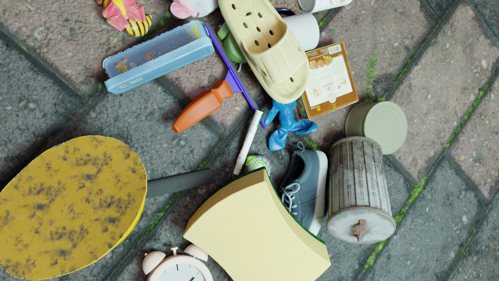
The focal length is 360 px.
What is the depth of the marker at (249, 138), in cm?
76.7
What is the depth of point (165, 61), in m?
0.624
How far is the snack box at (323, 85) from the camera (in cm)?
82.2
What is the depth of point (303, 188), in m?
0.747
